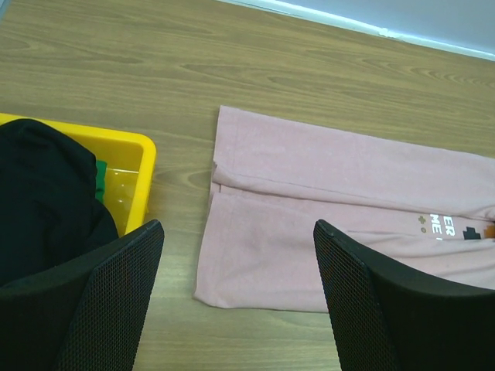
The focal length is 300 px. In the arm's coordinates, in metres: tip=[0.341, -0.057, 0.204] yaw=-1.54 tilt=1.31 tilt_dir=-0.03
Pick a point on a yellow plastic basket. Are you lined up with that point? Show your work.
Yellow plastic basket: pixel (128, 154)
Going straight down, the gripper lands at: (206, 279)
Offset right in the image ≈ -0.089 m
Offset up in the image ≈ 0.115 m
Image right, in the arm's axes = (cos(yaw), sin(yaw)) = (cos(-1.54), sin(-1.54)) = (0.031, -1.000)
Image up, in the arm's axes = (-sin(yaw), cos(yaw)) = (1.000, 0.031)
Move = offset right · image right + offset up · image up = -0.089 · (0.031, -1.000) + 0.115 · (1.000, 0.031) = (0.112, 0.093) m
Target = tip + move = (0.341, -0.057) + (0.112, 0.093) = (0.453, 0.036) m
Distance to move = √(0.112² + 0.093²) = 0.146 m
Lined up (within 0.02 m)? 0.146 ≥ 0.02, so no
